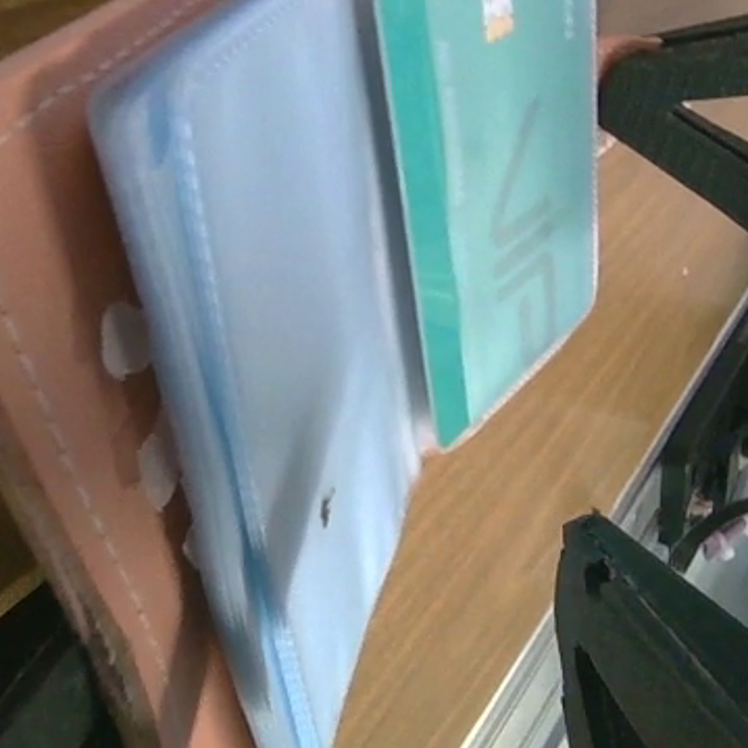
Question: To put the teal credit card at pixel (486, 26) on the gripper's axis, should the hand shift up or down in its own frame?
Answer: up

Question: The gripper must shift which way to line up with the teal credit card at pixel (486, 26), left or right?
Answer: right

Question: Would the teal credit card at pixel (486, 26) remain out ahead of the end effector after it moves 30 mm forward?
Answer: yep

